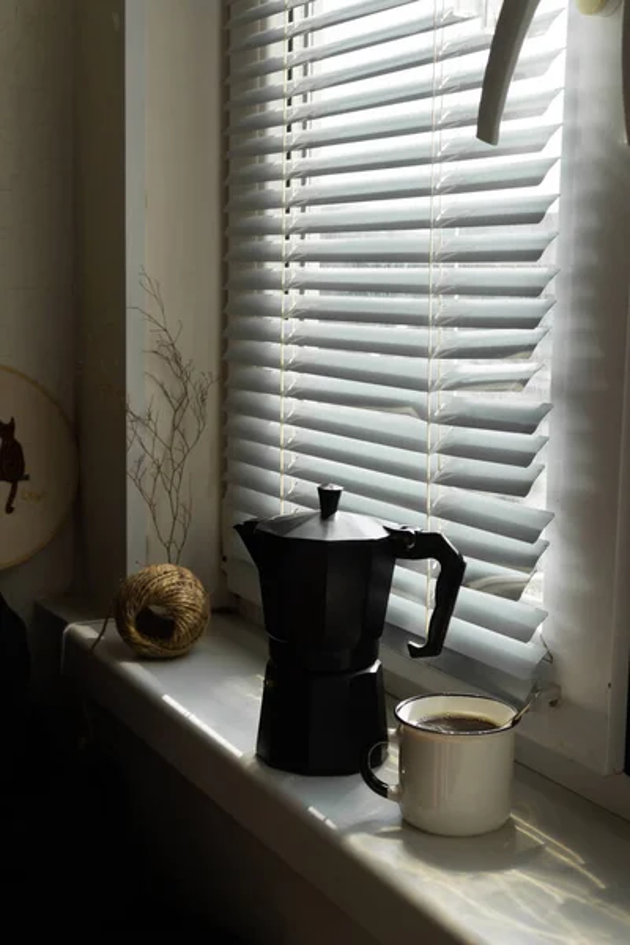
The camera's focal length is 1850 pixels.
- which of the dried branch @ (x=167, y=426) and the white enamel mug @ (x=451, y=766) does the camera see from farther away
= dried branch
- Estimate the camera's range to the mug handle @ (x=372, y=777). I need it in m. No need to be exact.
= 1.3
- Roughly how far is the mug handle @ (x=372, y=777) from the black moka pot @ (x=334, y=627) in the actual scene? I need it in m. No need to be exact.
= 0.1
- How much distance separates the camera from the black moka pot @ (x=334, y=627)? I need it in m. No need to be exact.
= 1.3
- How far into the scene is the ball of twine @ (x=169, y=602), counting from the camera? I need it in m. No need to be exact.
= 1.6
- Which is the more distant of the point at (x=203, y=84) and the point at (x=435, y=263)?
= point at (x=203, y=84)
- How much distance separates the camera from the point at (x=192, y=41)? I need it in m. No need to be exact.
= 1.7
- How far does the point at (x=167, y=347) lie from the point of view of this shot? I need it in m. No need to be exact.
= 1.7
